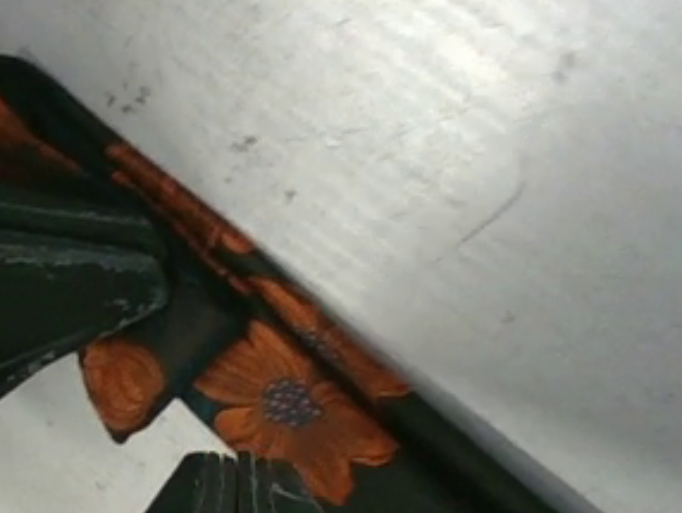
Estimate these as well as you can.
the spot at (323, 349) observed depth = 7 inches
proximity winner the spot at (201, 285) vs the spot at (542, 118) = the spot at (542, 118)
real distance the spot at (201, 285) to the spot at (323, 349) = 1 inch
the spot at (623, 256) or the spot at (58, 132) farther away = the spot at (58, 132)
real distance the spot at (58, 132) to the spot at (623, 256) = 4 inches
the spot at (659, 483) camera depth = 6 inches
